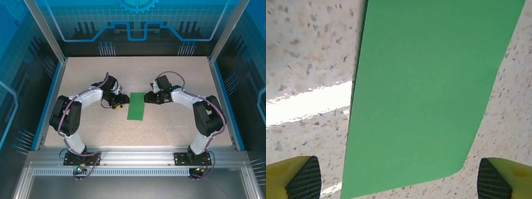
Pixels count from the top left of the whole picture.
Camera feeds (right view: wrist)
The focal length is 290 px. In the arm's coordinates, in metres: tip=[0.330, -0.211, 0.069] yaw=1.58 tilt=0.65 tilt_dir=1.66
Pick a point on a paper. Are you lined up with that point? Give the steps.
Paper: pixel (446, 28)
Going straight down, the gripper lands at: (324, 97)
Gap right in the picture ≈ 0.076 m
Gap up in the picture ≈ 0.020 m
Picture right, in the arm's axes = (cos(yaw), sin(yaw)) = (cos(1.58), sin(1.58)) = (-0.009, 1.000)
Picture up, in the arm's axes = (-sin(yaw), cos(yaw)) = (-1.000, -0.009)
Move = gap right × picture right + gap up × picture up = 0.076 × (-0.009, 1.000) + 0.020 × (-1.000, -0.009) = (-0.021, 0.076) m
Goal = tip + move = (0.330, -0.211) + (-0.021, 0.076) = (0.309, -0.135) m
Length of the move = √((-0.021)² + 0.076²) = 0.079 m
Lined up (within 0.02 m)? 0.079 ≥ 0.02, so no
